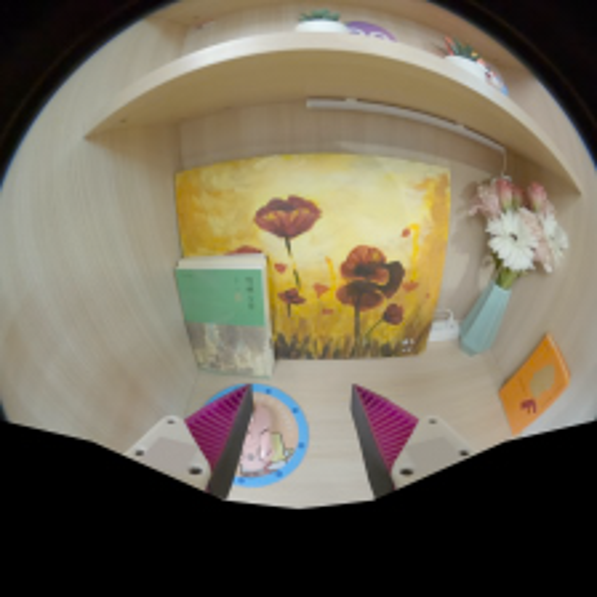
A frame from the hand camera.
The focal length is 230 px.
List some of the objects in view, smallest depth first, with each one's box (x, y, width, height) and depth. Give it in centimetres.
- purple object: [354, 386, 64, 86], 9.7 cm
- white light bar: [306, 99, 200, 56], 25.3 cm
- yellow flower painting: [176, 155, 274, 205], 37.6 cm
- green book: [176, 253, 99, 125], 39.1 cm
- light blue vase: [461, 283, 51, 71], 39.2 cm
- white power strip: [429, 309, 32, 32], 49.1 cm

